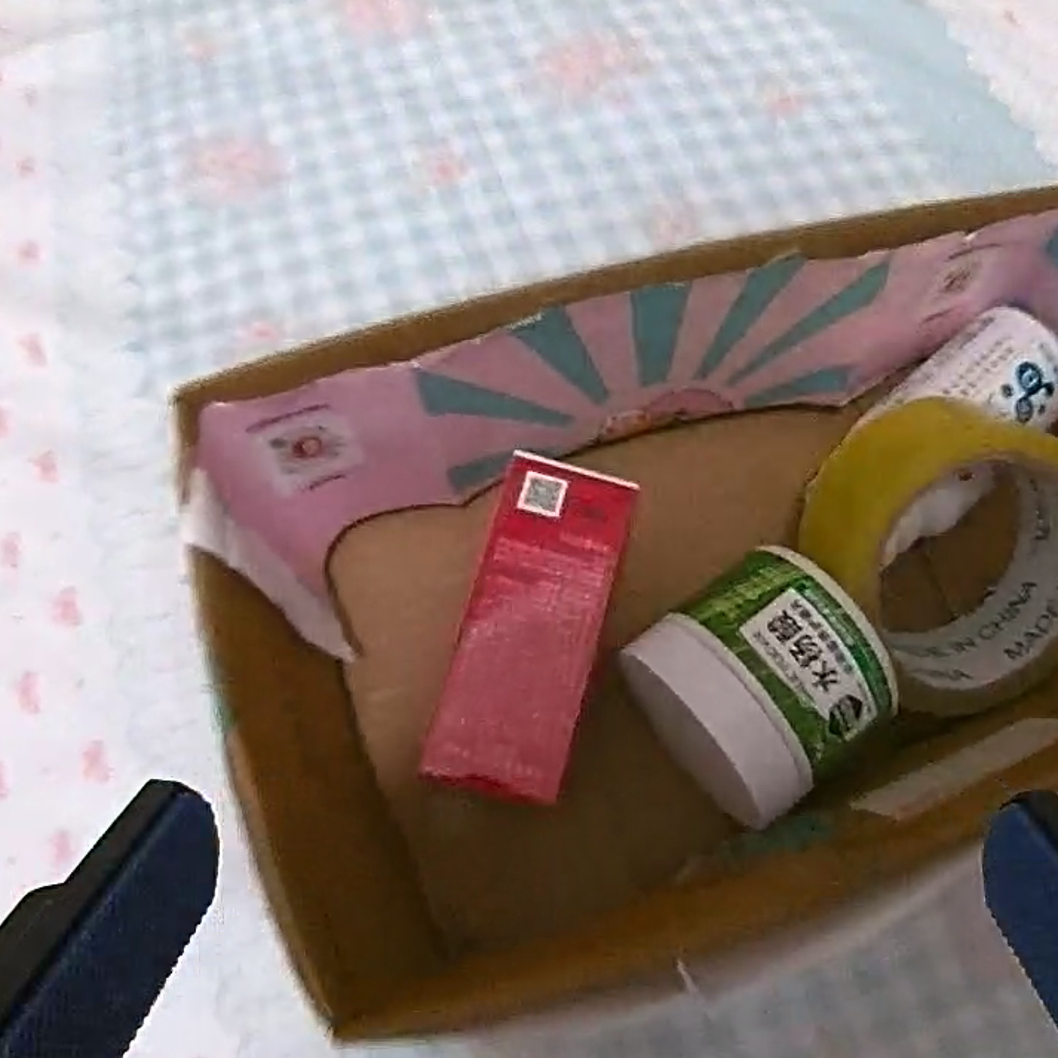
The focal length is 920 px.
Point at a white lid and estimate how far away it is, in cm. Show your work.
Pixel: (690, 687)
Opposite edges: (645, 630), (785, 811)
Span in the image = √((785 − 645)² + (811 − 630)²) = 229 px
Physical span ≈ 6.4 cm
Depth = focal length × physical span / span in the image = 920 × 6.4 / 229 = 25.7 cm
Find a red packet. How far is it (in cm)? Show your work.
Pixel: (558, 533)
Opposite edges: (485, 791), (575, 466)
Span in the image = √((575 − 485)² + (791 − 466)²) = 337 px
Physical span ≈ 10.2 cm
Depth = focal length × physical span / span in the image = 920 × 10.2 / 337 = 27.8 cm
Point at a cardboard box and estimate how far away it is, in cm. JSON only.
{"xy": [426, 908], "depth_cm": 26.8}
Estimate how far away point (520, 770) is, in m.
0.250
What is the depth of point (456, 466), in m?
0.293
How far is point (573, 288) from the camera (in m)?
0.244
